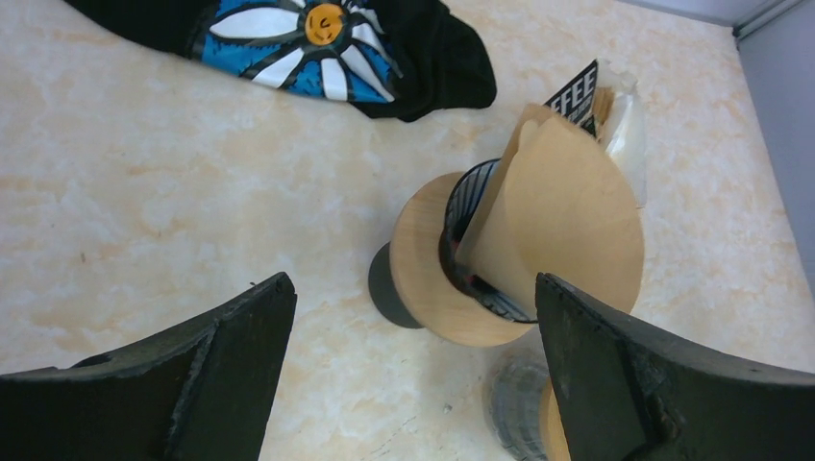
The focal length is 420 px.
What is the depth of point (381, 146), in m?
0.438
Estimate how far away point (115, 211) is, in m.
0.344
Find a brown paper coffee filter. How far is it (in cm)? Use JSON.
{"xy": [561, 230], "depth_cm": 20.8}
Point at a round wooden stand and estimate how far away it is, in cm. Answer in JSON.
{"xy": [423, 302], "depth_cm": 25.9}
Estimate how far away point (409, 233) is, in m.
0.268
